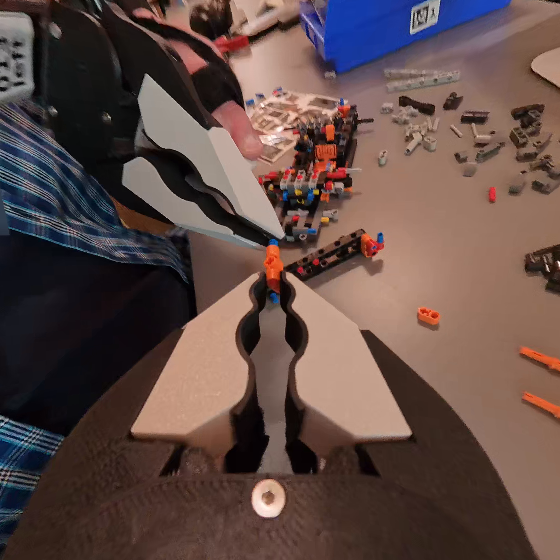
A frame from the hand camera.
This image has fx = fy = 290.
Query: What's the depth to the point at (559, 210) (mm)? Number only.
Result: 247
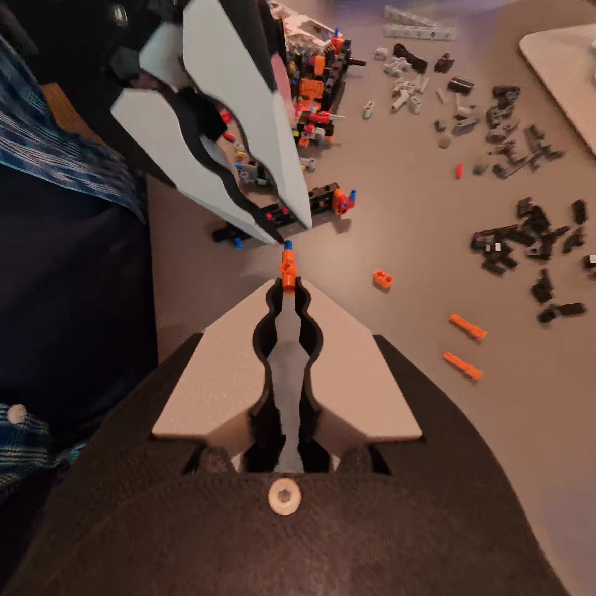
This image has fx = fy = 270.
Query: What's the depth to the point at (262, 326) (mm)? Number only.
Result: 97
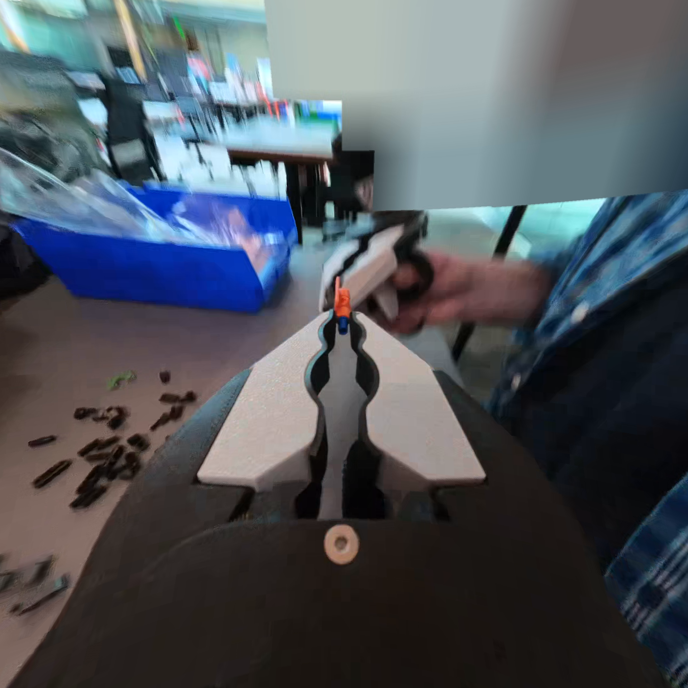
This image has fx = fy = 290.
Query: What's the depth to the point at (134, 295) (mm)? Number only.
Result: 396
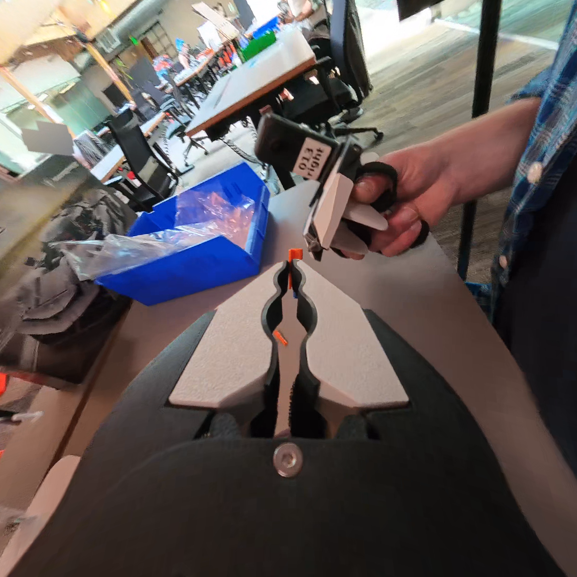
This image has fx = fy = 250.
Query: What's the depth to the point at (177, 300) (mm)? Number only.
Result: 476
